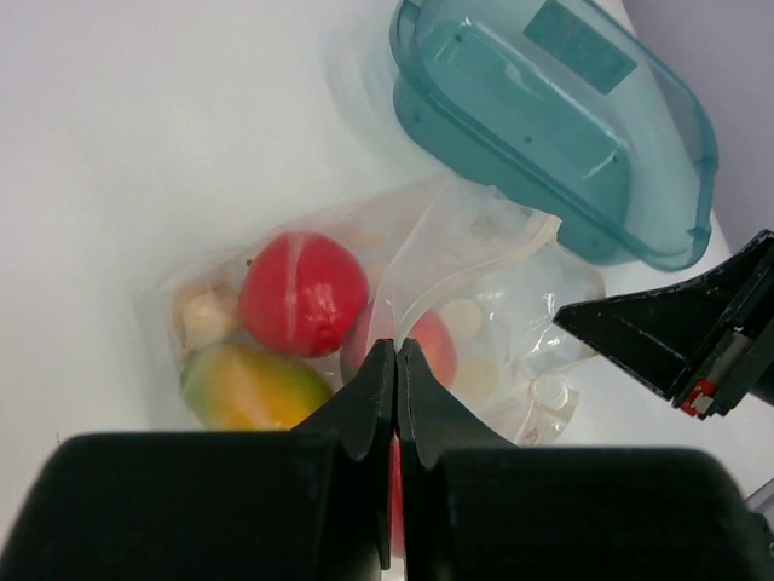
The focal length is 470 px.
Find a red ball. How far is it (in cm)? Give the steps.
Pixel: (302, 292)
Edge pixels: (253, 264), (352, 325)
Span in pixels = sqrt((352 - 253)**2 + (325 - 264)**2) = 116 px
Physical span ~ 6.9 cm
Distance from the camera = focal length * physical span / span in pixels = 470 * 6.9 / 116 = 28.0 cm
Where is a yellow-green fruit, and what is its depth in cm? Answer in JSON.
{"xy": [249, 389], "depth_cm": 26.0}
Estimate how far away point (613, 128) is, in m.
0.57
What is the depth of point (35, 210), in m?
0.30
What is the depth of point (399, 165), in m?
0.43
